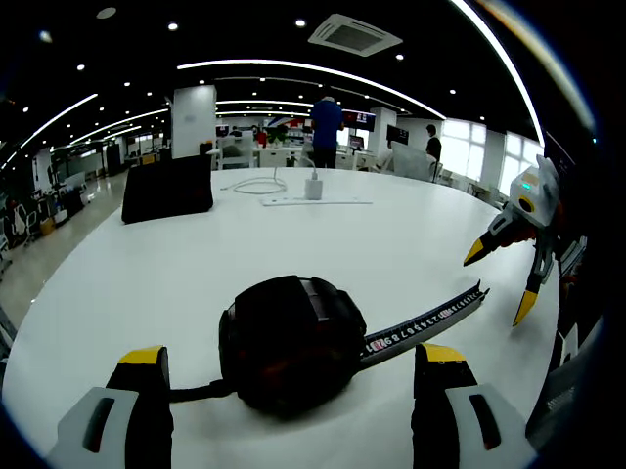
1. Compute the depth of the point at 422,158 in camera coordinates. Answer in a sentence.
From where the picture was taken, the point at 422,158 is about 1.477m away.
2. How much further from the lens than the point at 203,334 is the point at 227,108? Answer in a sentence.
Relative to the point at 203,334, the point at 227,108 is further back by 4.837m.
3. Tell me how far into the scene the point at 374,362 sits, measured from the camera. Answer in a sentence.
From the lens, the point at 374,362 is about 0.145m away.
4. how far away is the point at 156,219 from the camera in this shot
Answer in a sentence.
The camera's distance to the point at 156,219 comes out to 0.374m.
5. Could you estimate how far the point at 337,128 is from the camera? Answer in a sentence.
In camera coordinates, the point at 337,128 has a depth of 2.676m.
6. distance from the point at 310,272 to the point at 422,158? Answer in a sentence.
The point at 310,272 and the point at 422,158 sit about 1.795m from each other.
